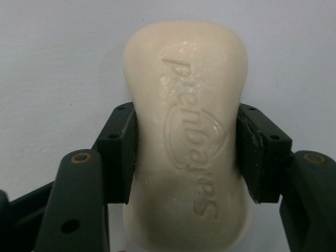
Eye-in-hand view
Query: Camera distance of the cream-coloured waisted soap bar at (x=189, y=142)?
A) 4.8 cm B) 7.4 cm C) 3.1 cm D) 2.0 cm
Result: B) 7.4 cm
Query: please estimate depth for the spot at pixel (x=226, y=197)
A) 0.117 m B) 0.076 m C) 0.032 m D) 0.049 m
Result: B) 0.076 m
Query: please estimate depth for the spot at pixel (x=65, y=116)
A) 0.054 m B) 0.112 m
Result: B) 0.112 m
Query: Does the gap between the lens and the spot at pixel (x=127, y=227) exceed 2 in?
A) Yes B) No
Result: A) Yes
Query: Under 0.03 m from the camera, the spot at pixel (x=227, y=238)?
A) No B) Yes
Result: A) No
